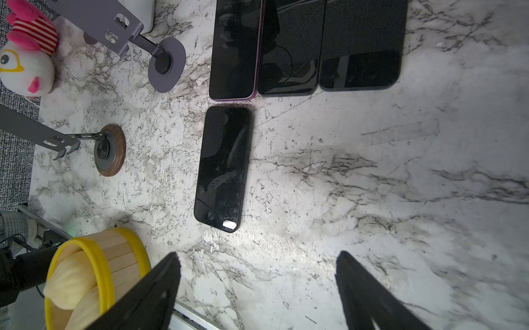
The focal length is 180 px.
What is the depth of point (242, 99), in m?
0.234
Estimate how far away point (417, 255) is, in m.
0.158
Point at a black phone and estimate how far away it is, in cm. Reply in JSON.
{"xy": [223, 166], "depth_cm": 23.7}
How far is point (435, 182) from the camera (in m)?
0.156
